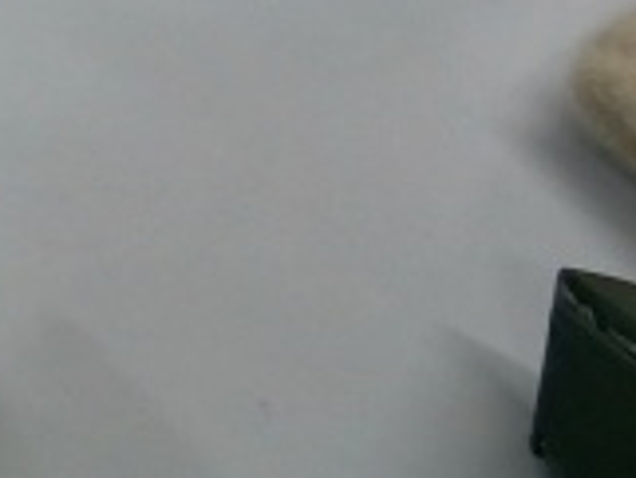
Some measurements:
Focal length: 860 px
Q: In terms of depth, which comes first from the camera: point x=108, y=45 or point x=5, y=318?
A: Point x=5, y=318.
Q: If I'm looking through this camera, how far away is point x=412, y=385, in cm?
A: 11.3 cm.
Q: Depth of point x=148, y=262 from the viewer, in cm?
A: 11.6 cm.
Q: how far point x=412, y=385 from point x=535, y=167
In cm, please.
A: 4.1 cm.
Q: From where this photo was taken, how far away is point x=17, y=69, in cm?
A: 13.1 cm.
